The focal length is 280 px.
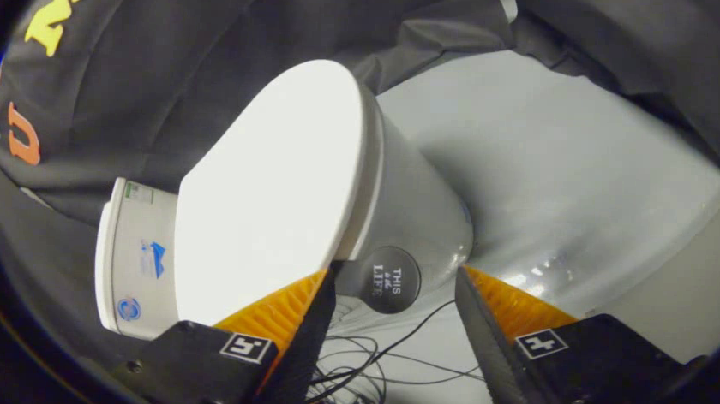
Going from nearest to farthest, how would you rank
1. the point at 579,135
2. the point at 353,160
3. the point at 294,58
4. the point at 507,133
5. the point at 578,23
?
the point at 353,160
the point at 578,23
the point at 579,135
the point at 507,133
the point at 294,58

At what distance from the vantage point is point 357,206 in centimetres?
21.7

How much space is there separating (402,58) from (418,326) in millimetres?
921

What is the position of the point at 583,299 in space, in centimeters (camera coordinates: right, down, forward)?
(39.9, 23.5, 35.7)

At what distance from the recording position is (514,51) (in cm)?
59.0

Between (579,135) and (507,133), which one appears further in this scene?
(507,133)

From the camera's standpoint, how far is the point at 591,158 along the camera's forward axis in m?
0.41

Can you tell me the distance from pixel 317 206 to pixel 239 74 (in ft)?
2.74

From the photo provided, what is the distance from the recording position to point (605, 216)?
372mm

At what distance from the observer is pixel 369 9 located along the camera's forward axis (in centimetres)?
67.5

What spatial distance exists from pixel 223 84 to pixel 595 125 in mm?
1098

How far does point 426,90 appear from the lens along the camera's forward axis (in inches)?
29.95

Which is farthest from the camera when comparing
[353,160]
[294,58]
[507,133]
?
[294,58]

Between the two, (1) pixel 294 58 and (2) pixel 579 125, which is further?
(1) pixel 294 58

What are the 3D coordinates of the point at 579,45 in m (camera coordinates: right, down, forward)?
(0.465, -0.372, 0.352)

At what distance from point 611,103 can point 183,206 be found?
3.132 ft

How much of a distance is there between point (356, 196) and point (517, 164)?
0.48 meters

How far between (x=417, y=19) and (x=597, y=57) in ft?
1.98

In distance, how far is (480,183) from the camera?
1.904ft

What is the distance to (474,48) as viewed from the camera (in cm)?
67.2

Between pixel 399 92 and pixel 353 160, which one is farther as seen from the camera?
pixel 399 92

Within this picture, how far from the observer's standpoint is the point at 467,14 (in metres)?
0.62

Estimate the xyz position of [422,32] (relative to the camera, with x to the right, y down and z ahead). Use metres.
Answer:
(0.188, -0.632, 0.720)
